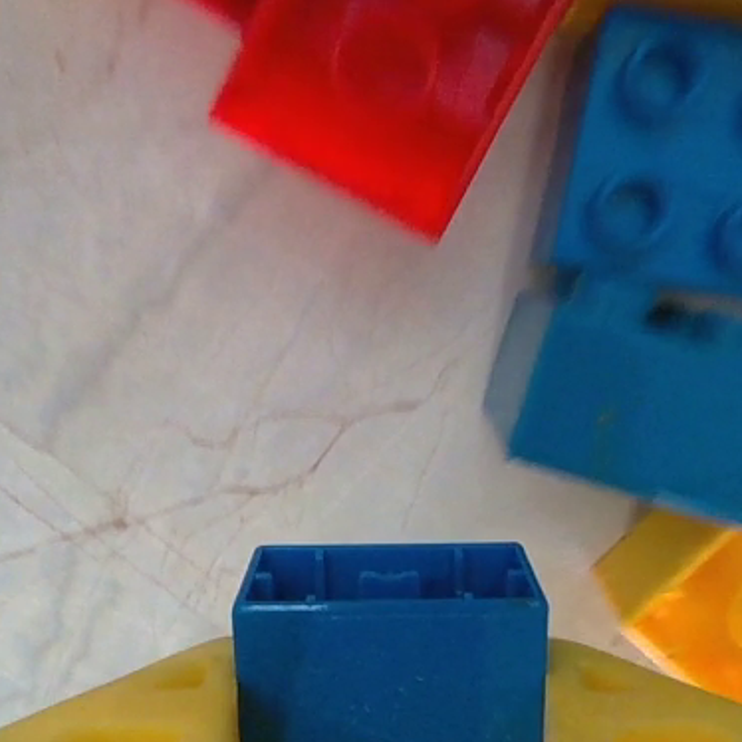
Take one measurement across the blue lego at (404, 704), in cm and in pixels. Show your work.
Real size ≈ 2.9 cm
Edge pixels: (239, 704), (542, 704)
Size in pixels = 542 − 239 = 303 px
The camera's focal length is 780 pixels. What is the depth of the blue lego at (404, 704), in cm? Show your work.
Distance from the camera = focal length × real size / size in pixels = 780 × 2.9 / 303 = 7.5 cm
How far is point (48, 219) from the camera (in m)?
0.119
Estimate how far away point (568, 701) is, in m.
0.073
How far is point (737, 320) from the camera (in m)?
0.093
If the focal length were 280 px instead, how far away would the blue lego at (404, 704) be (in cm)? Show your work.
Distance from the camera = focal length × real size / size in pixels = 280 × 2.9 / 303 = 2.7 cm
